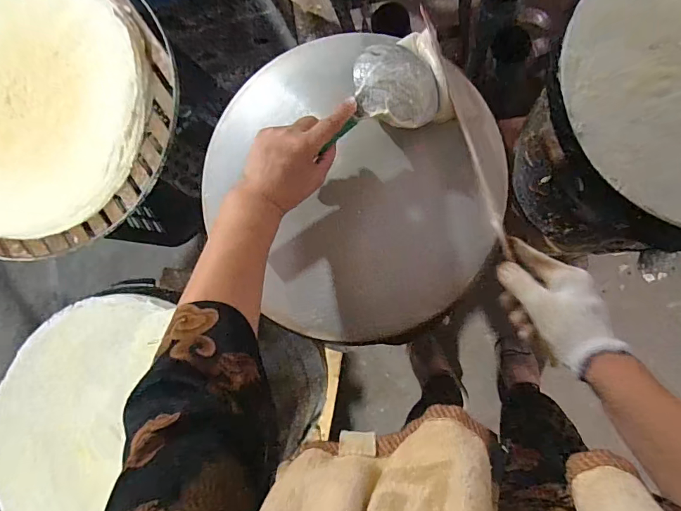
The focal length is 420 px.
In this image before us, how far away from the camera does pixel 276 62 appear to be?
530 millimetres

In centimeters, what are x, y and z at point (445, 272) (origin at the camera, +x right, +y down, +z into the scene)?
(12.4, 1.9, 47.9)

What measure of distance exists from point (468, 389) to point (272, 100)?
0.989 m

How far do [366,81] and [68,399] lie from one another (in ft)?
1.802

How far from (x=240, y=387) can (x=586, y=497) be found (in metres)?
0.250

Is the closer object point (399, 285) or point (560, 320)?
point (560, 320)

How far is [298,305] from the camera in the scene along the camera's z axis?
0.519 meters

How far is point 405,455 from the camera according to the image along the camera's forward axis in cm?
26.8

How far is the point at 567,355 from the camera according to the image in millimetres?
369

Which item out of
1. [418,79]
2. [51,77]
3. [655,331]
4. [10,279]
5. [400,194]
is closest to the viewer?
[418,79]

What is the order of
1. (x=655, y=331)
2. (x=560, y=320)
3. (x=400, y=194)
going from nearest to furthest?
(x=560, y=320) < (x=400, y=194) < (x=655, y=331)

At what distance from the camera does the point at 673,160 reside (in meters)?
0.420

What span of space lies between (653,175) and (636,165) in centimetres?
2.1

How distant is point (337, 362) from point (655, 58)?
2.410 ft

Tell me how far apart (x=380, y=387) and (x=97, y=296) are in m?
0.871

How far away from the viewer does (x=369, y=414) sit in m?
1.228

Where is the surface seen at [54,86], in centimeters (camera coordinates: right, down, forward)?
(-36.6, -21.8, 57.6)

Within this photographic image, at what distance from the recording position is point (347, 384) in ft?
4.121

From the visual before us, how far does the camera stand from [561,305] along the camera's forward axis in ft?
1.244

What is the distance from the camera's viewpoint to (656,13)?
1.367ft

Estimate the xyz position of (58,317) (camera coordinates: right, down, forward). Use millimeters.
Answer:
(-367, 81, 586)

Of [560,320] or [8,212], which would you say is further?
[8,212]

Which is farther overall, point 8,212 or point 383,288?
point 8,212
